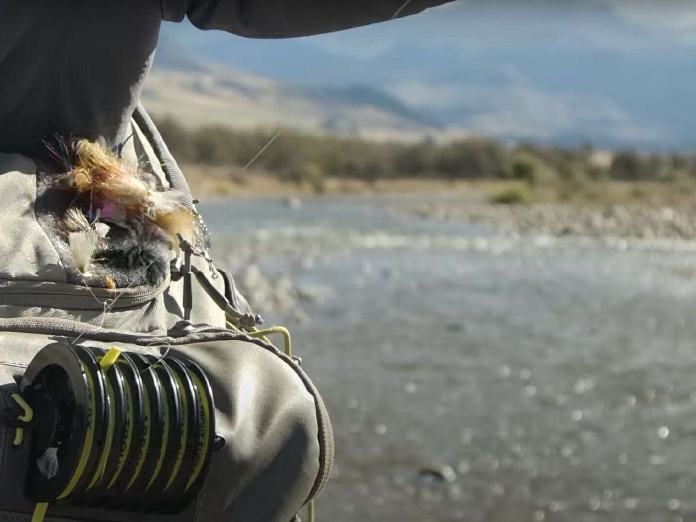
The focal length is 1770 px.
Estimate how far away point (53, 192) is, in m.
0.778
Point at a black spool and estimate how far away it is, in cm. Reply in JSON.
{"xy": [118, 429], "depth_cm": 66.8}
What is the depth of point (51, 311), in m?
0.741
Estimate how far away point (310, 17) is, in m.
0.760
